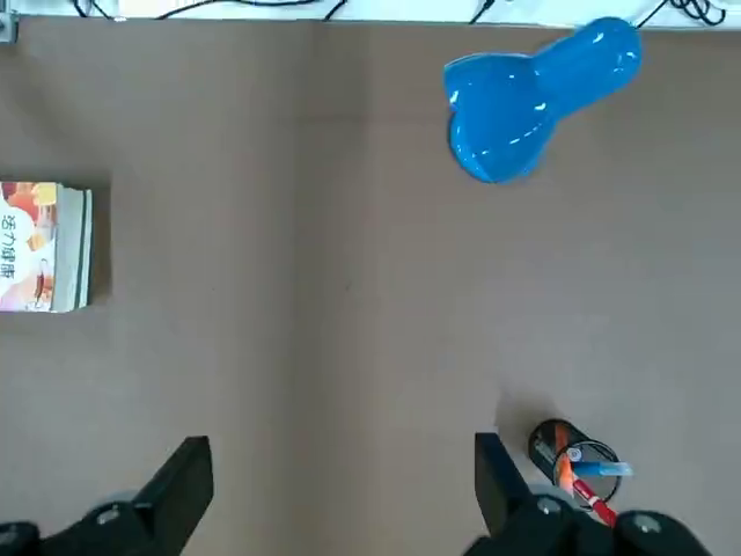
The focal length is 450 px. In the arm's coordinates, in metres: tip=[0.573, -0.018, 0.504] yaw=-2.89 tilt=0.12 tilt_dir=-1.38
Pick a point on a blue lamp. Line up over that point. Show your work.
Blue lamp: pixel (507, 99)
Where the gripper would land: (365, 319)
Error right in the picture ≈ 0.112 m
Error up in the picture ≈ 0.192 m
Picture right, in the arm's axes = (cos(yaw), sin(yaw)) = (cos(-2.89), sin(-2.89)) = (-0.969, -0.249)
Picture up, in the arm's axes = (-sin(yaw), cos(yaw)) = (0.249, -0.969)
Move = error right * picture right + error up * picture up = 0.112 * (-0.969, -0.249) + 0.192 * (0.249, -0.969) = (-0.061, -0.214) m
Goal = tip + move = (0.573, -0.018) + (-0.061, -0.214) = (0.512, -0.232) m
Length of the move = sqrt((-0.061)^2 + (-0.214)^2) = 0.223 m
Lined up before the move (within 0.02 m)? 0.223 >= 0.02, so no
